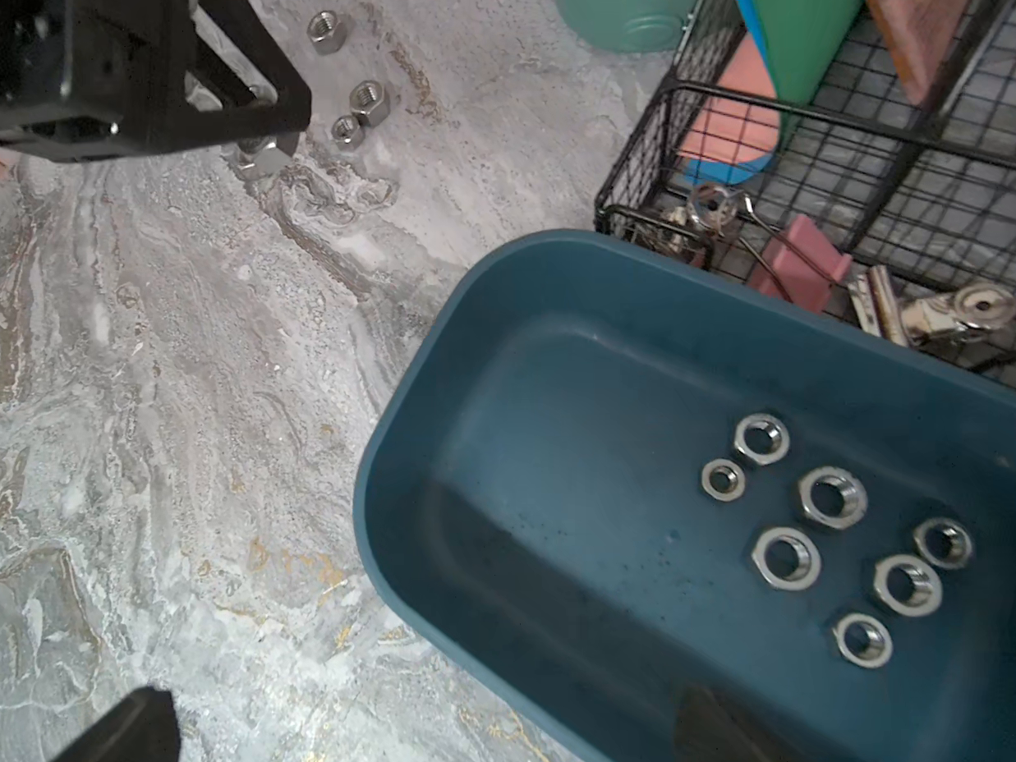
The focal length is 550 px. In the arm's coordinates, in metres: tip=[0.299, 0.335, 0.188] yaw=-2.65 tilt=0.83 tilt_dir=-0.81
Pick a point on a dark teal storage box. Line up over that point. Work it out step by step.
Dark teal storage box: at (547, 543)
Going straight down, the gripper lands at: (537, 647)
Offset right in the picture ≈ 0.006 m
Offset up in the picture ≈ 0.042 m
Picture right, in the arm's axes = (cos(yaw), sin(yaw)) = (cos(-2.65), sin(-2.65)) = (-0.882, -0.472)
Picture up, in the arm's axes = (-sin(yaw), cos(yaw)) = (0.472, -0.882)
Move = offset right × picture right + offset up × picture up = 0.006 × (-0.882, -0.472) + 0.042 × (0.472, -0.882) = (0.015, -0.040) m
New position = tip + move = (0.299, 0.335) + (0.015, -0.040) = (0.314, 0.295) m
Length of the move = √(0.015² + (-0.040)²) = 0.043 m
Lined up already (within 0.02 m)? 0.043 ≥ 0.02, so no
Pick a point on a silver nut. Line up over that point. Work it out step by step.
Silver nut: at (328, 33)
Going straight down, the gripper lands at: (537, 647)
Offset right in the picture ≈ -0.126 m
Offset up in the picture ≈ 0.371 m
Picture right, in the arm's axes = (cos(yaw), sin(yaw)) = (cos(-2.65), sin(-2.65)) = (-0.882, -0.472)
Picture up, in the arm's axes = (-sin(yaw), cos(yaw)) = (0.472, -0.882)
Move = offset right × picture right + offset up × picture up = -0.126 × (-0.882, -0.472) + 0.371 × (0.472, -0.882) = (0.286, -0.268) m
New position = tip + move = (0.299, 0.335) + (0.286, -0.268) = (0.585, 0.067) m
Length of the move = √(0.286² + (-0.268)²) = 0.392 m
Lined up already (within 0.02 m)? 0.392 ≥ 0.02, so no
